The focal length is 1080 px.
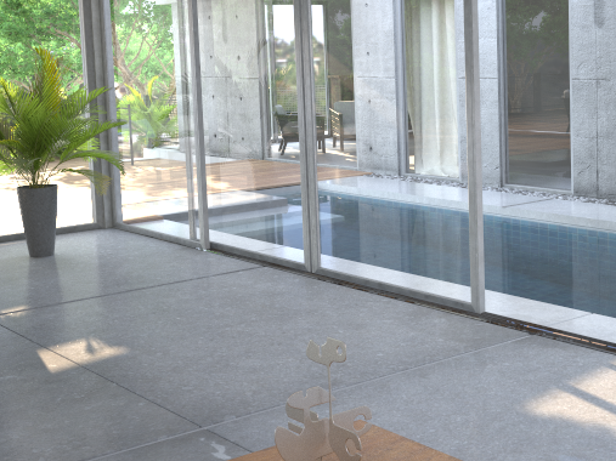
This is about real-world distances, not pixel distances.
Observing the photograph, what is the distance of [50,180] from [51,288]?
2561 millimetres

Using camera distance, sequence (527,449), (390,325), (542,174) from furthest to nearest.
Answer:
(542,174) > (390,325) > (527,449)

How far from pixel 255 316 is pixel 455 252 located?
52.5 inches

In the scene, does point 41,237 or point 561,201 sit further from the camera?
point 561,201

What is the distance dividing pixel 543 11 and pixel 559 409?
736 cm

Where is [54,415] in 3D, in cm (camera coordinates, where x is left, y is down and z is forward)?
(119, 87, 530)

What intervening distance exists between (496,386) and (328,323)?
1.62 metres

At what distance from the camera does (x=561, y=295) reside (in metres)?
7.33

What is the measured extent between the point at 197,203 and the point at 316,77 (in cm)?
203

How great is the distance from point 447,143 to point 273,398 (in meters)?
2.21

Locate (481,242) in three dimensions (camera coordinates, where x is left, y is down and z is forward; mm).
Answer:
(-1077, 73, 6636)

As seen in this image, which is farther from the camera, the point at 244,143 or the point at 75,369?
the point at 244,143

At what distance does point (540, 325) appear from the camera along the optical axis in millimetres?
6320

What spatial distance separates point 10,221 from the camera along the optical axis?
1031cm

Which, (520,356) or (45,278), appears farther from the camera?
(45,278)

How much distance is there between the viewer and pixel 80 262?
908 cm

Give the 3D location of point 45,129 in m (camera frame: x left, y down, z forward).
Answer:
(2.19, -0.86, 9.26)

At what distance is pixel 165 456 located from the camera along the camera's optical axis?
4.68 meters

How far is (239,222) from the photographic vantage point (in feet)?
29.5

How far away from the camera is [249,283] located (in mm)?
7960

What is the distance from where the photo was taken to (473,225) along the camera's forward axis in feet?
21.8

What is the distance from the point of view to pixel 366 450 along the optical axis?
3.64m

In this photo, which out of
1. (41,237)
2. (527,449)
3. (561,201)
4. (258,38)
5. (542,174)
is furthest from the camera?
(542,174)
